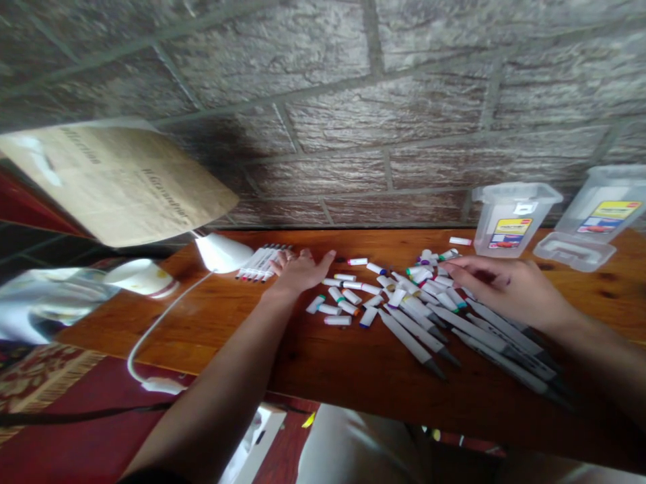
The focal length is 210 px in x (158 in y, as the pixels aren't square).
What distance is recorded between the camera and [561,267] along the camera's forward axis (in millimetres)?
268

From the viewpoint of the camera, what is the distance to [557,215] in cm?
32.5

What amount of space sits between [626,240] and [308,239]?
59.4 cm

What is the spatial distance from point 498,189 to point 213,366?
47.5cm

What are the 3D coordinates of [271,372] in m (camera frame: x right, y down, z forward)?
(-0.059, 0.208, 0.271)

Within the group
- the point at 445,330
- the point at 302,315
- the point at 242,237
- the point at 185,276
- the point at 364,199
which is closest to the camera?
the point at 445,330

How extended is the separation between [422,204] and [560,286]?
281 mm

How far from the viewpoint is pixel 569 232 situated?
29.1cm

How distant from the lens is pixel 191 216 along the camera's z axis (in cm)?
34.3

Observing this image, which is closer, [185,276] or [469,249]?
[469,249]

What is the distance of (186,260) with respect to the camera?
0.577m

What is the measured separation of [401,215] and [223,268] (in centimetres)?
40.1

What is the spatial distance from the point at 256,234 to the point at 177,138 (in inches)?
11.69

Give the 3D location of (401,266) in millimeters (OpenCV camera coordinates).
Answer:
(141, 59, 365)

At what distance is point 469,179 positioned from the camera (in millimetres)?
339

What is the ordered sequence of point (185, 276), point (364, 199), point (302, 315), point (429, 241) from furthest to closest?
point (185, 276)
point (364, 199)
point (429, 241)
point (302, 315)

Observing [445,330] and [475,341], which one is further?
[445,330]

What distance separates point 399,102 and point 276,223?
0.441m

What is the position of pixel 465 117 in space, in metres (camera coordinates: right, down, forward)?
(0.202, -0.236, 0.276)

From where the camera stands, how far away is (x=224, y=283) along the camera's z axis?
0.466 m

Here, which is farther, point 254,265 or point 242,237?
point 242,237

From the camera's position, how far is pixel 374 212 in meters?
0.472

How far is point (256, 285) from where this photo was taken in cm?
43.1
